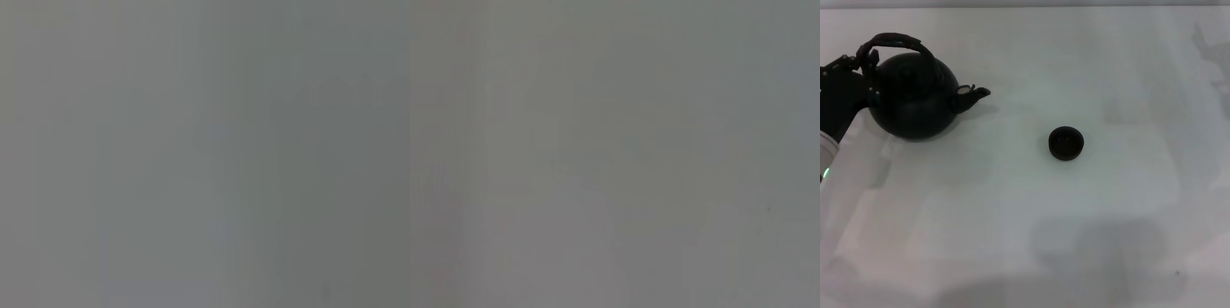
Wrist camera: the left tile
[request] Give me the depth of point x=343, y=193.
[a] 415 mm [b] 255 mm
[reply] [a] 415 mm
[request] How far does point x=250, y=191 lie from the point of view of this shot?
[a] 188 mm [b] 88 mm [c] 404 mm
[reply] [c] 404 mm
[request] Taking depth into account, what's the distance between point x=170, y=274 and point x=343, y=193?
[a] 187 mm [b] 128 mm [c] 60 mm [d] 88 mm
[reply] [d] 88 mm
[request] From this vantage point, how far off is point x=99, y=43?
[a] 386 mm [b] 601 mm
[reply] [a] 386 mm
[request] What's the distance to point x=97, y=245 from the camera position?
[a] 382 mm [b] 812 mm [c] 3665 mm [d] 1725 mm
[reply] [a] 382 mm
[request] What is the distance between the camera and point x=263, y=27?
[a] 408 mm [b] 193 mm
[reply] [a] 408 mm
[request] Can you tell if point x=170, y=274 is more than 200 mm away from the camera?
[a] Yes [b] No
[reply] [a] Yes
